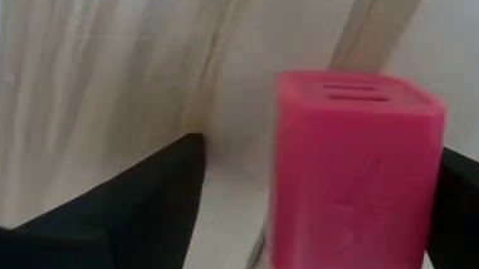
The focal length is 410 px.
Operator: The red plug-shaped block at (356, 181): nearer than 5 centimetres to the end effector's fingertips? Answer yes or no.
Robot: yes
